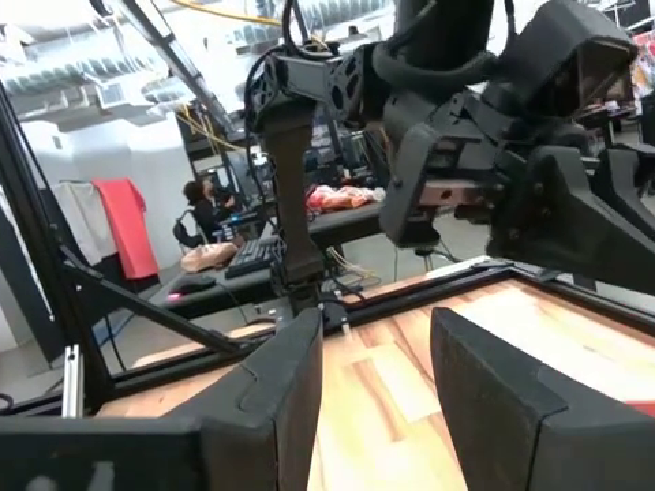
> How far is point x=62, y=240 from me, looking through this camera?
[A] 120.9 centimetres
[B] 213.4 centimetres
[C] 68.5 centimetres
[C]
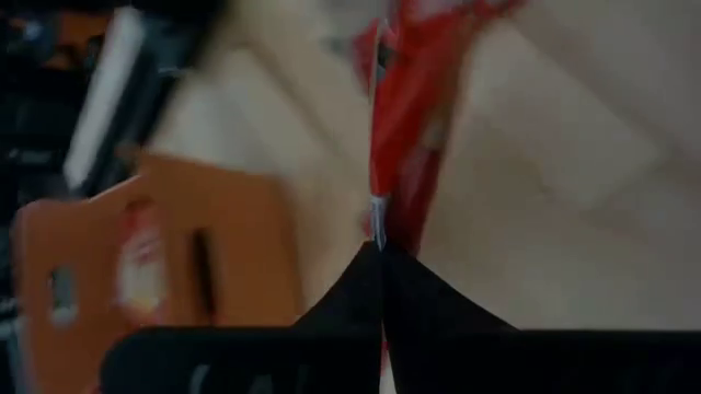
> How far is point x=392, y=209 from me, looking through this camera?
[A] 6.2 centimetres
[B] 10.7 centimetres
[B]
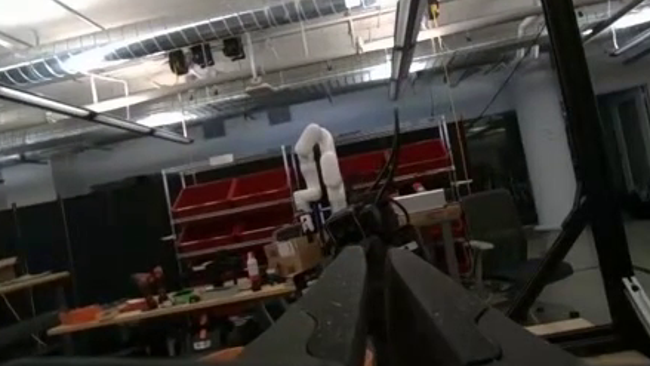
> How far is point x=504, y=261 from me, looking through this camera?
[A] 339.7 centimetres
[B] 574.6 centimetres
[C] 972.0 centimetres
[A]
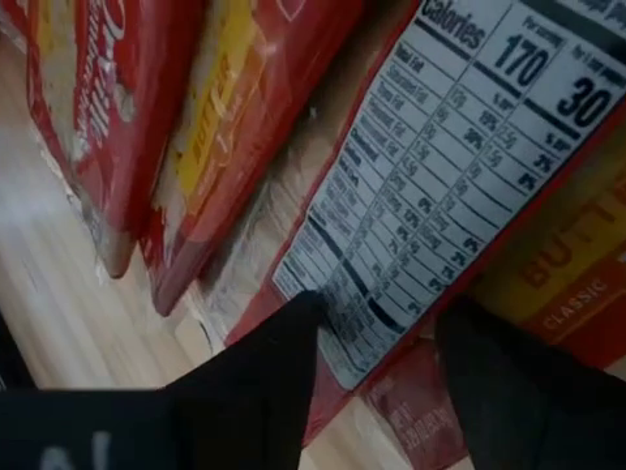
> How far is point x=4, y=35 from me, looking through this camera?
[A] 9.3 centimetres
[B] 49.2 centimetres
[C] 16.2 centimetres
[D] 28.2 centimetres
[D]
